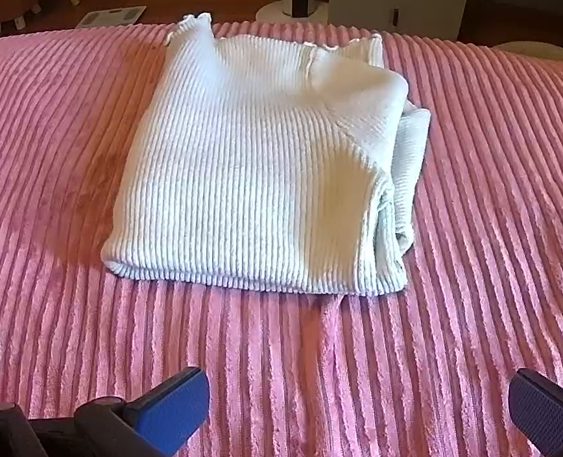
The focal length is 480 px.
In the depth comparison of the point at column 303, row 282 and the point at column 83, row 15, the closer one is the point at column 303, row 282.
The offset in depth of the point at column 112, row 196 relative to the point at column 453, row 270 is 52 mm.
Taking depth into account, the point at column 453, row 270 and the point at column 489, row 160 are 118 mm apart.
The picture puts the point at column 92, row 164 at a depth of 379 mm.
